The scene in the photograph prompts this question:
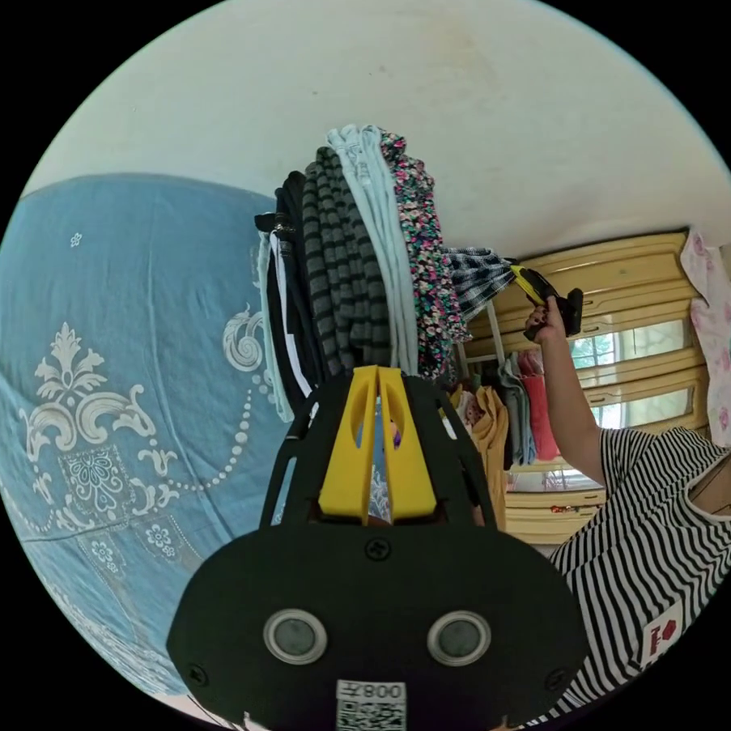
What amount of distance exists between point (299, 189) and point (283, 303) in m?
0.249

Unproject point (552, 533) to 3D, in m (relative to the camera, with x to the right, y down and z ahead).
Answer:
(1.624, 1.452, 1.210)

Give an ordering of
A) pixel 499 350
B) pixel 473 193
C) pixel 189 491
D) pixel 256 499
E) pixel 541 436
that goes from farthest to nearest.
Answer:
1. pixel 499 350
2. pixel 541 436
3. pixel 473 193
4. pixel 256 499
5. pixel 189 491

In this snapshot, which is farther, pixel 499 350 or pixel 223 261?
pixel 499 350

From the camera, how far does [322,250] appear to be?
1.184 ft

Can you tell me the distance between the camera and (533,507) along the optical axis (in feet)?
4.488

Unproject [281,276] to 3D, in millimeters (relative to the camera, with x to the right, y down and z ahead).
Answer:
(-182, -192, 456)

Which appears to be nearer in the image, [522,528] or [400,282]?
[400,282]

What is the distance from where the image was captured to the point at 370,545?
1.83 inches

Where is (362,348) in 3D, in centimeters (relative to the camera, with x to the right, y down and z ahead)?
(-0.5, -2.8, 37.1)

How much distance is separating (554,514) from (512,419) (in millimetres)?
1320

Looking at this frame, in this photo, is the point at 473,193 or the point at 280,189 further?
the point at 473,193

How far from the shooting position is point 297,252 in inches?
16.44

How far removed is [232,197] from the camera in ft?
1.489

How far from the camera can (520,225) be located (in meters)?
0.880

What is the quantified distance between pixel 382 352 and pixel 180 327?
0.398 meters

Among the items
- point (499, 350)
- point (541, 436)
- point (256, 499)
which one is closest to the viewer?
point (256, 499)

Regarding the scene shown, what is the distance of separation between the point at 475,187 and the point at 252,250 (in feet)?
2.492

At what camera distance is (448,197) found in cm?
67.4

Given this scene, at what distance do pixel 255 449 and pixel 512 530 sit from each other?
2312 mm

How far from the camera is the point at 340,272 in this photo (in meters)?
0.356

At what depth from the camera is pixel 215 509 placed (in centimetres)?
34.3

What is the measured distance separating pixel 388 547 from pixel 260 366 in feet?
1.678
